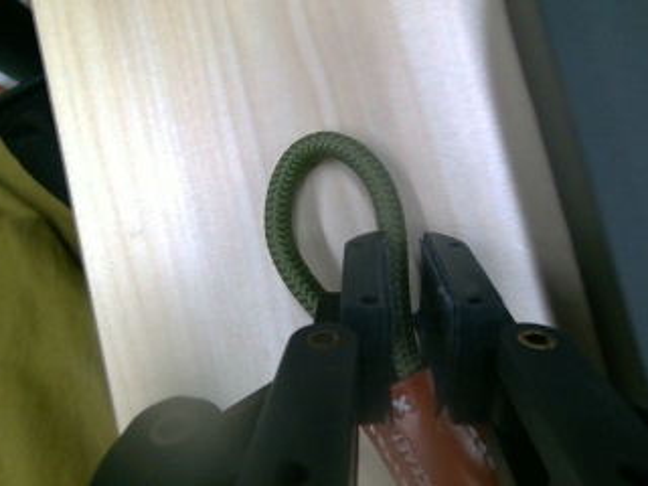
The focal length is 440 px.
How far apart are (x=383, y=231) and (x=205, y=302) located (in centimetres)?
6.1

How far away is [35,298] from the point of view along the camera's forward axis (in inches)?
7.60

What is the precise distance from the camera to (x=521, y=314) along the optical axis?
10.3 centimetres

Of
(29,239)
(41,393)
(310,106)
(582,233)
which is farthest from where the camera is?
(29,239)

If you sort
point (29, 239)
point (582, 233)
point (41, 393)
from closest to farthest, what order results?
point (582, 233), point (41, 393), point (29, 239)

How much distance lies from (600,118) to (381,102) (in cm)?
5.3

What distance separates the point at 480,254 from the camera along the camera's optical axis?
4.18 inches

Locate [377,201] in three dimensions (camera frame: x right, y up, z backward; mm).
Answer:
(11, 9, -90)

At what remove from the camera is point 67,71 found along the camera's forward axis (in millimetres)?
142

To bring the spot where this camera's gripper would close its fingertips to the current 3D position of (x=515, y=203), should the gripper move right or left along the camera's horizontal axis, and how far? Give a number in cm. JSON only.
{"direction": "right", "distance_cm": 2.8}

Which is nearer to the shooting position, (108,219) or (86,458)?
(108,219)

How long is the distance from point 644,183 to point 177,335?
12.6 cm

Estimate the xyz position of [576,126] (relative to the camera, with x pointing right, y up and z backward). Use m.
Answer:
(0.060, 0.028, -0.099)

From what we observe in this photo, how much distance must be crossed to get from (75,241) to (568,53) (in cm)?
21.6

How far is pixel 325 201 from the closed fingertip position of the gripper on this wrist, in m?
0.026

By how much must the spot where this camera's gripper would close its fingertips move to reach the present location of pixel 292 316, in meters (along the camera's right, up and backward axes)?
(-0.027, -0.013, -0.008)

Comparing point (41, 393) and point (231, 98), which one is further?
point (41, 393)

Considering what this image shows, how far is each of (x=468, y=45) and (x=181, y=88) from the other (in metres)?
0.081

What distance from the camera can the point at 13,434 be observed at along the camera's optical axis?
6.86 inches

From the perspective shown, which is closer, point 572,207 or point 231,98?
point 572,207

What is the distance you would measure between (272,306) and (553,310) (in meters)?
0.072

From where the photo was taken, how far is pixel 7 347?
0.183 m

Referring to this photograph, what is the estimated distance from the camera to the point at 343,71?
0.117m

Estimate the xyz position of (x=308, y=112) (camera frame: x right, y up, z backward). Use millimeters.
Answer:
(-4, 35, -120)

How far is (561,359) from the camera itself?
0.060 m

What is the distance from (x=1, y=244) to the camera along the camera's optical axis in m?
0.198

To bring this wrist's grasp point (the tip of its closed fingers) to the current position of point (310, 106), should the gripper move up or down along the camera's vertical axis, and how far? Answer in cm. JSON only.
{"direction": "up", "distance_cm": 4.3}
